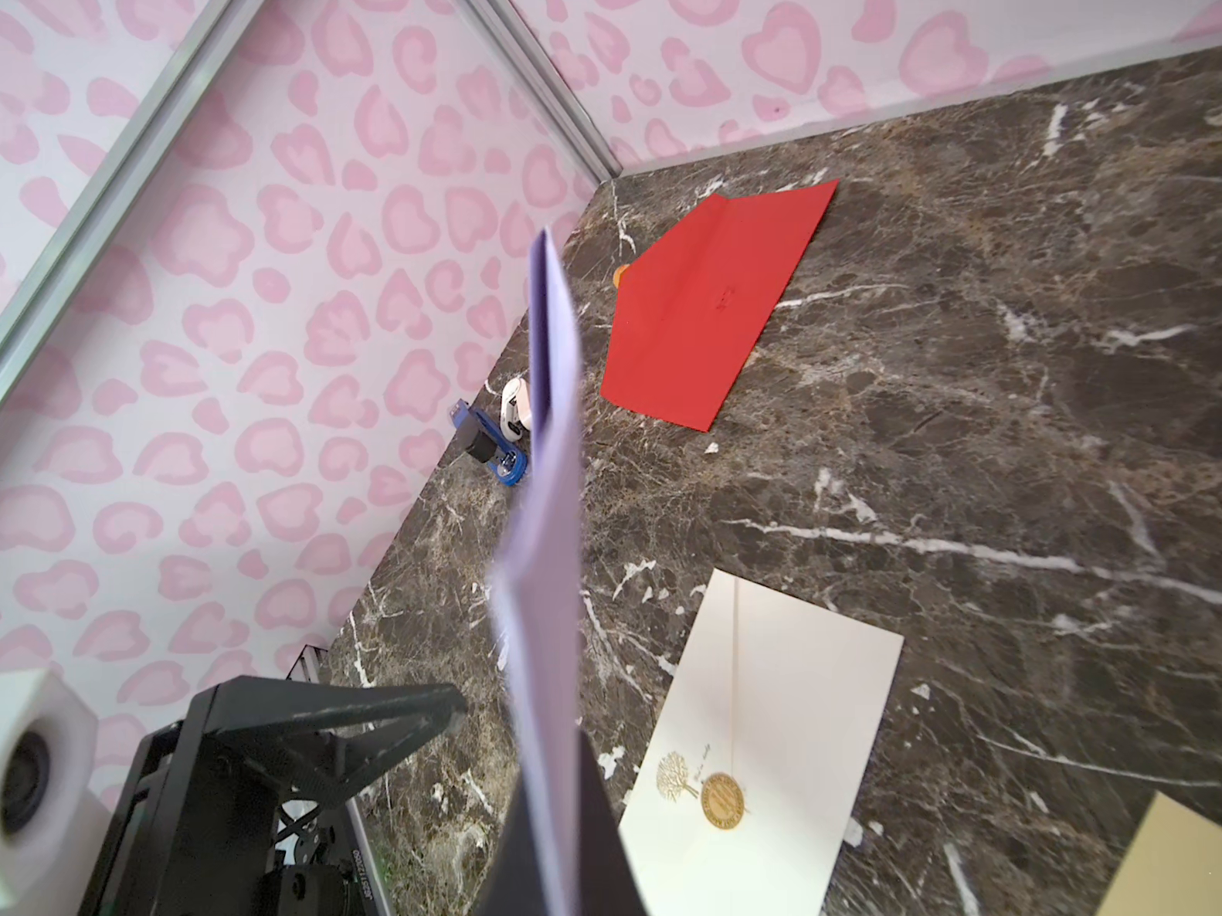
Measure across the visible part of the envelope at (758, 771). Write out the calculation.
Actual size: about 10.9 cm
Edges: (653, 736), (853, 803)
Apparent size = sqrt((853 - 653)^2 + (803 - 736)^2) = 211 px
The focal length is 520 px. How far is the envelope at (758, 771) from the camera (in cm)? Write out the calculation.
Distance from the camera = focal length * actual size / apparent size = 520 * 10.9 / 211 = 26.9 cm
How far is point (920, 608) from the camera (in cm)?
26.3
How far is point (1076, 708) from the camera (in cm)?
21.3
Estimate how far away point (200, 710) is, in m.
0.164
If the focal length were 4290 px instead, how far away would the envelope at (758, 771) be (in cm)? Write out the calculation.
Distance from the camera = focal length * actual size / apparent size = 4290 * 10.9 / 211 = 221.6 cm
